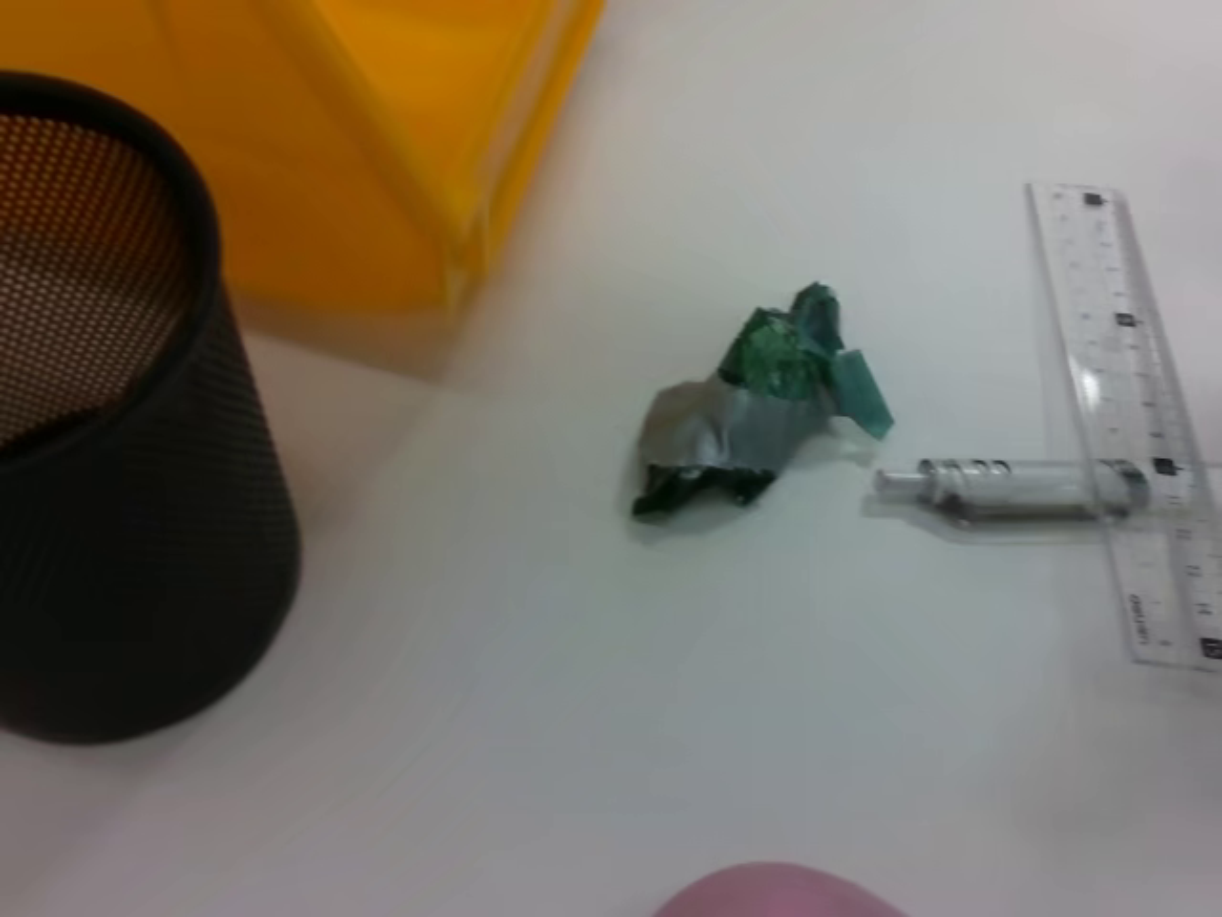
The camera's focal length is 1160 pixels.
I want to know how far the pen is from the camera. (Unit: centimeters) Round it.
The camera is separated from the pen by 28 cm.
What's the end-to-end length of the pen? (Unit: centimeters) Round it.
Judging from the image, the pen is about 7 cm long.
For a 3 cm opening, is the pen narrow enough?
yes
